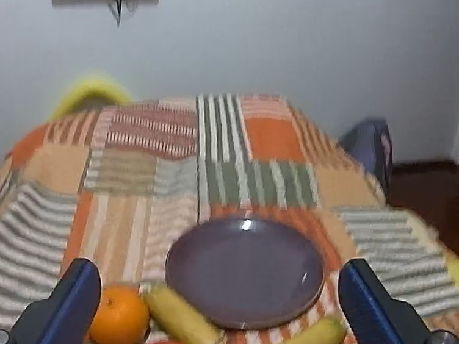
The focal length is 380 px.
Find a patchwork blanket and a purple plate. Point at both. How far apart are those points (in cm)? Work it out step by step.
Patchwork blanket: pixel (105, 185), depth ≈ 58.9 cm
Purple plate: pixel (251, 273), depth ≈ 44.8 cm
Gap across the image ≈ 24.6 cm
Depth gap = 58.9 − 44.8 = 14.1 cm
Total distance = √(gap across the image² + depth gap²) = √(24.6² + 14.1²) = 28.4 cm
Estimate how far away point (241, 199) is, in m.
0.609
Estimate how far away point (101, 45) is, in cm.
133.6
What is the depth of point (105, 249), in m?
0.473
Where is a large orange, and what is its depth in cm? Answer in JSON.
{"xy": [119, 326], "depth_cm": 32.5}
